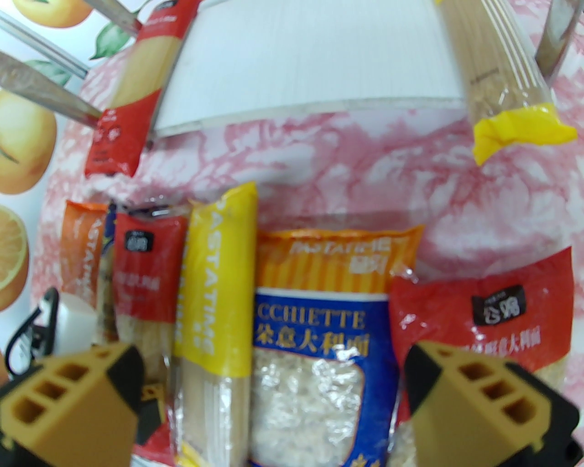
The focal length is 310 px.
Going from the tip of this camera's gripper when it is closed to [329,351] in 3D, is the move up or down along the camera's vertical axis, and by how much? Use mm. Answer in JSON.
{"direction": "down", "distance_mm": 41}

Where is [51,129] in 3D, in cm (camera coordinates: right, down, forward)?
(-58.6, -24.2, 60.8)

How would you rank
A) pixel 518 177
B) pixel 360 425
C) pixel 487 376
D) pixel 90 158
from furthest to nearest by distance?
pixel 90 158 → pixel 518 177 → pixel 360 425 → pixel 487 376

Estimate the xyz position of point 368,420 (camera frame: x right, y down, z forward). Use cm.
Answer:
(6.9, 14.5, 17.6)

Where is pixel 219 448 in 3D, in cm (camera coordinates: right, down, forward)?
(-4.6, 19.5, 20.0)

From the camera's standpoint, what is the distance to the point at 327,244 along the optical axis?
0.227 meters

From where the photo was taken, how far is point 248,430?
0.220 meters

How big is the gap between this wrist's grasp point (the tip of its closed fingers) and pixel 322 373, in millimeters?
125

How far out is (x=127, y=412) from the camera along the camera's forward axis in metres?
0.076

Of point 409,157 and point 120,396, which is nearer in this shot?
point 120,396

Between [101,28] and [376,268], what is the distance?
730mm

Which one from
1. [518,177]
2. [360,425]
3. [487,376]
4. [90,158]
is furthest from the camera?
[90,158]

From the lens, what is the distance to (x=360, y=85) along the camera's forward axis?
211mm

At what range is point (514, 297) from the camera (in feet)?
0.500

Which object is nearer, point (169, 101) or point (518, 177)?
point (518, 177)

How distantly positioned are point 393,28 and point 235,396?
1.100ft

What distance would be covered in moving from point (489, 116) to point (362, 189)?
13.5 centimetres

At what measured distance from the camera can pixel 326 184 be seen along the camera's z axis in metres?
0.276

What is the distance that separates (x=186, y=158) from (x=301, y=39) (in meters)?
0.196

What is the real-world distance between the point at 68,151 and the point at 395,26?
639mm

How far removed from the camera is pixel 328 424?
18.6cm

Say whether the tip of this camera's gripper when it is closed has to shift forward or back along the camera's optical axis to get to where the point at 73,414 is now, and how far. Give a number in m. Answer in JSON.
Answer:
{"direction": "back", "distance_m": 0.041}

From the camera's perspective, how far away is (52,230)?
490 mm

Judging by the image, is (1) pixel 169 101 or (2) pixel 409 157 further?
(1) pixel 169 101

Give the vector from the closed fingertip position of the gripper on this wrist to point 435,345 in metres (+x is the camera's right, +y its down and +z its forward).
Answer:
(0.051, -0.009, -0.008)

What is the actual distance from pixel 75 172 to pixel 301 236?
0.483 meters

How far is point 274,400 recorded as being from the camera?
0.700 feet
